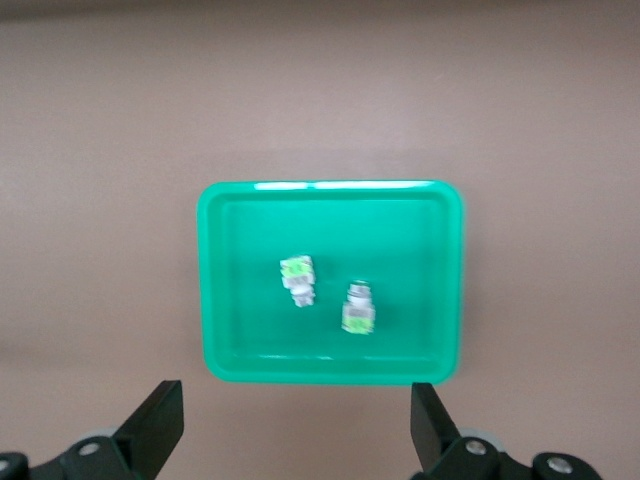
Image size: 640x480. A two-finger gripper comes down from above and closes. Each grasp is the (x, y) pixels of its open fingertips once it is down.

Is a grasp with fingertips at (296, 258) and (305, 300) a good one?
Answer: No

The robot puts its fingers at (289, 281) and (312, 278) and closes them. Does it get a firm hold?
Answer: No

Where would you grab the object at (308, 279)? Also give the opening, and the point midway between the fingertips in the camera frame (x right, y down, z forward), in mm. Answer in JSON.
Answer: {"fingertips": [[279, 282], [322, 276]], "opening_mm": 57, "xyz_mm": [-29, 46, 512]}

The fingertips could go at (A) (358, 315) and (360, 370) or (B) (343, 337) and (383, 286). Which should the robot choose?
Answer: B

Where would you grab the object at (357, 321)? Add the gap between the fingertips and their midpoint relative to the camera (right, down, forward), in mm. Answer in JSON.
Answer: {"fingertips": [[336, 306], [379, 305]], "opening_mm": 56, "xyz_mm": [46, 82, 514]}

